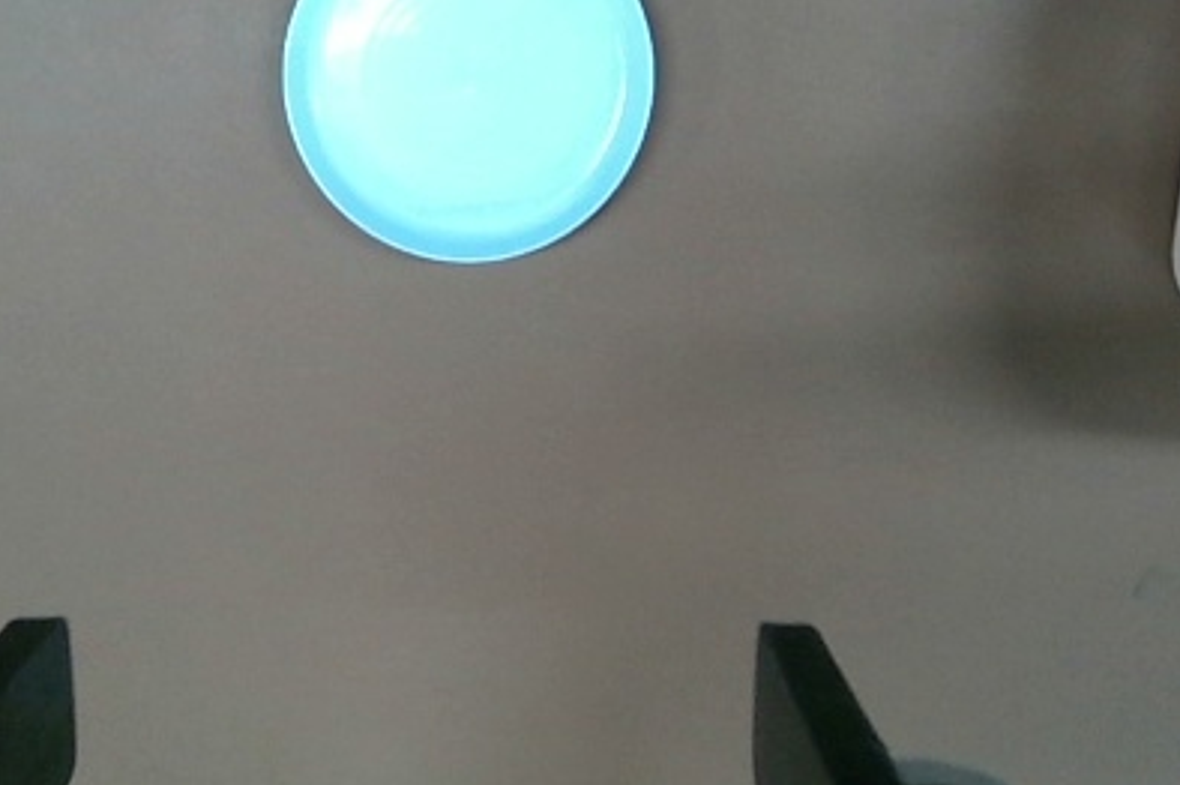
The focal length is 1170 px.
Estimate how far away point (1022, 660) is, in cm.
62.6
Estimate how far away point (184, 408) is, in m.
0.628
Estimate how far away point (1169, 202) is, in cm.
58.7
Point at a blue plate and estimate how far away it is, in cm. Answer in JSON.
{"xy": [465, 49], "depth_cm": 58.9}
